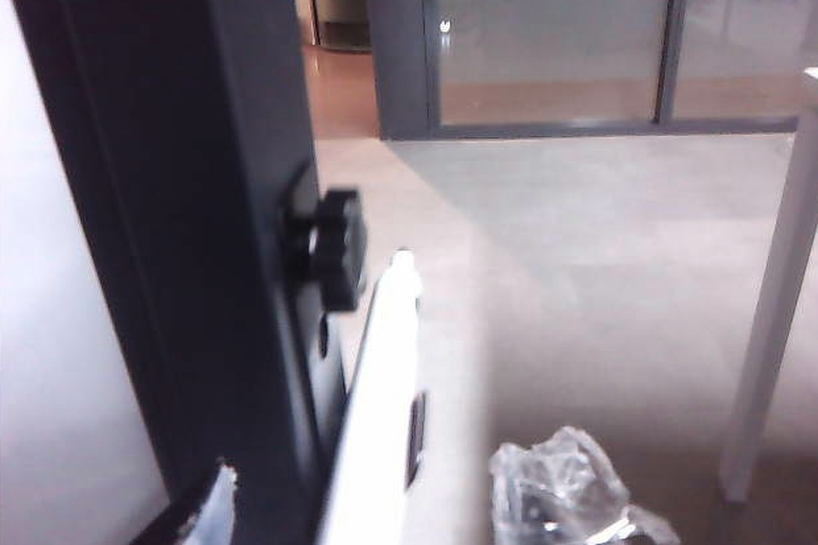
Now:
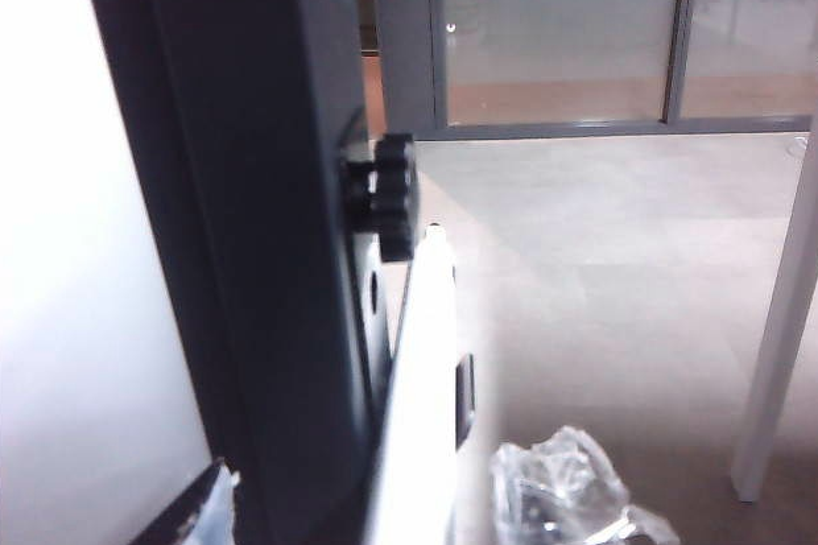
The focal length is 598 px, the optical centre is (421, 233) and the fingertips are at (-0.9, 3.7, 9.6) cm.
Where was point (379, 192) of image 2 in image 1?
[317, 251]
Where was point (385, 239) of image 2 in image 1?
[327, 293]
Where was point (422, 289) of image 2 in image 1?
[384, 321]
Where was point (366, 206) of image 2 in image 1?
[306, 262]
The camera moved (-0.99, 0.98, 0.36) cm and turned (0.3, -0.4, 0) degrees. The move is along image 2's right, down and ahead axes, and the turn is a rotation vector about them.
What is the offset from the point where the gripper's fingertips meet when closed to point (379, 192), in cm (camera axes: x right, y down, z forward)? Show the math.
Match in image 1: (317, 251)
Lens distortion: small
With the camera's turn undone = (317, 251) rotated by (-0.3, 0.4, 0) degrees = (321, 254)
Disparity in y = 254 - 192 = 62 px
Pixels from centre = 254 - 233 = 21 px
Depth = (focal length * move down - pixels from centre * move ahead) / disparity = (598 * 0.98 - 21 * 0.36) / 62 = (586.04 - 7.56) / 62 = 578.48 / 62 = 9.3 cm
Right of the camera = (x - centre x) * depth / focal length = (379 - 421) * 9.3 / 598 = -0.7 cm
Down from the camera = (y - centre y) * depth / focal length = (192 - 233) * 9.3 / 598 = -0.6 cm
Offset = (right, down, depth) - fingertips = (-0.7, -0.6, 9.3) - (-0.9, 3.7, 9.6) = (0.2, -4.3, -0.3) cm
Is that point where the fingertips would close? no
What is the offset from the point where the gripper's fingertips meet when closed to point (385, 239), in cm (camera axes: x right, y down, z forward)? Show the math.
Match in image 1: (327, 293)
Lens distortion: small
With the camera's turn undone = (327, 293) rotated by (-0.3, 0.4, 0) degrees = (331, 296)
Disparity in y = 296 - 239 = 57 px
Pixels from centre = 296 - 233 = 63 px
Depth = (focal length * move down - pixels from centre * move ahead) / disparity = (598 * 0.98 - 63 * 0.36) / 57 = (586.04 - 22.68) / 57 = 563.36 / 57 = 9.9 cm
Right of the camera = (x - centre x) * depth / focal length = (385 - 421) * 9.9 / 598 = -0.6 cm
Down from the camera = (y - centre y) * depth / focal length = (239 - 233) * 9.9 / 598 = 0.1 cm
Offset = (right, down, depth) - fingertips = (-0.6, 0.1, 9.9) - (-0.9, 3.7, 9.6) = (0.3, -3.6, 0.3) cm
Is that point where the fingertips would close? no
